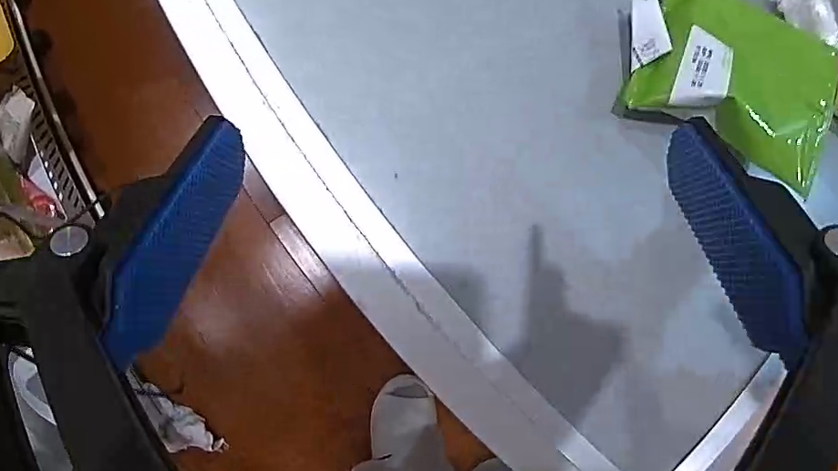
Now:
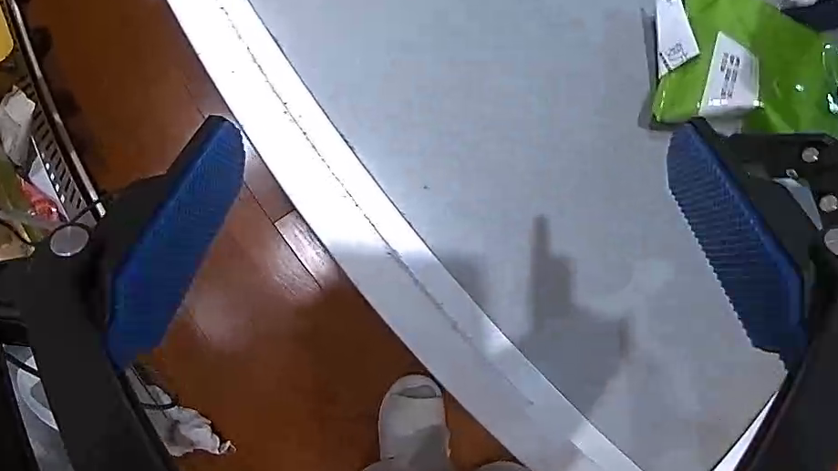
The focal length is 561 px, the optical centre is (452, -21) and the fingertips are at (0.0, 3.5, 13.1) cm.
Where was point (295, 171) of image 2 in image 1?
[274, 162]
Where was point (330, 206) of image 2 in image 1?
[311, 201]
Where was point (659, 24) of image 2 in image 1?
[634, 22]
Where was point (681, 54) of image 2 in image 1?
[654, 50]
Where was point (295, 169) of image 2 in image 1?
[274, 160]
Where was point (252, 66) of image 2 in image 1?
[238, 66]
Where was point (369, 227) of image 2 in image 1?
[349, 224]
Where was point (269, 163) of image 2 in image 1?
[255, 162]
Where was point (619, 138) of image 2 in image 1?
[594, 134]
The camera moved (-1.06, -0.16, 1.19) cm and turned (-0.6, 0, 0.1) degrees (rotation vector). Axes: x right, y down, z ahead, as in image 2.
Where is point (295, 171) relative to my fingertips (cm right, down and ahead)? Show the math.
Match in image 1: (274, 162)
Lens distortion: too large to triangulate
Depth ~ 18.0 cm
Right of the camera ~ -5.4 cm
Down from the camera ~ 6.6 cm
From the fingertips = (right, down, depth) - fingertips = (-5.4, 6.6, 18.0) - (0.0, 3.5, 13.1) = (-5.4, 3.1, 4.9) cm
Between the fingers? no
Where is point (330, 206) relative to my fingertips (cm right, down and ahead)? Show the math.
Match in image 1: (311, 201)
Lens distortion: too large to triangulate
Depth ~ 17.7 cm
Right of the camera ~ -4.1 cm
Down from the camera ~ 7.7 cm
From the fingertips = (right, down, depth) - fingertips = (-4.1, 7.7, 17.7) - (0.0, 3.5, 13.1) = (-4.1, 4.2, 4.6) cm
Between the fingers? no
